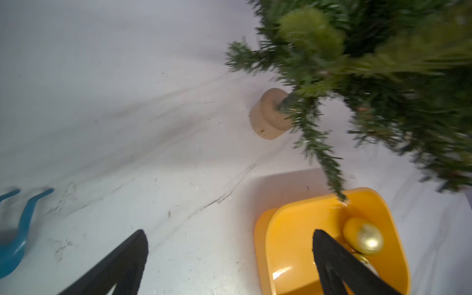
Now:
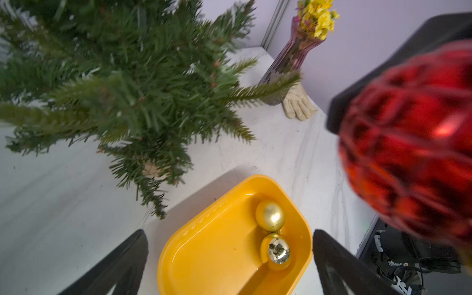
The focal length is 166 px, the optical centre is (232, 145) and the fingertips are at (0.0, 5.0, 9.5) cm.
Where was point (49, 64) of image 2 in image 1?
out of view
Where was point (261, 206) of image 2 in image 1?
[356, 222]
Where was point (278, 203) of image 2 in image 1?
[379, 230]
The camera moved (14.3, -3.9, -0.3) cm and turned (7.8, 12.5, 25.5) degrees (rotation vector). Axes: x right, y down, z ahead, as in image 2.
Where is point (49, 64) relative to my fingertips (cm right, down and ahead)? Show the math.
Match in image 1: out of view, so can't triangulate
Estimated depth ≈ 15.6 cm
Right of the camera ≈ -17.4 cm
Down from the camera ≈ -7.2 cm
From the fingertips = (right, down, depth) - fingertips = (-17.4, -7.2, 15.6) - (0.0, 5.0, 9.5) = (-17.4, -12.2, 6.1) cm
Would closing now pinch that exact spot? no
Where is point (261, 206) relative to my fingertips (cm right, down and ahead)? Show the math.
Match in image 1: (356, 222)
Lens distortion: small
With the camera's turn undone = (356, 222) rotated by (-7.8, -12.5, -25.5) degrees = (334, 188)
Shift in x = 334 - 261 = 73 px
Pixels from centre = 334 - 232 = 102 px
Depth = (focal length * move right - pixels from centre * move ahead) / shift = (166 * 14.3 - 102 * (-0.3)) / 73 = (2373.8 - (-30.6)) / 73 = 2404.4 / 73 = 32.9 cm
Right of the camera ≈ 5.7 cm
Down from the camera ≈ 11.4 cm
From the fingertips = (right, down, depth) - fingertips = (5.7, 11.4, 32.9) - (0.0, 5.0, 9.5) = (5.7, 6.4, 23.4) cm
Would closing now pinch that exact spot? no
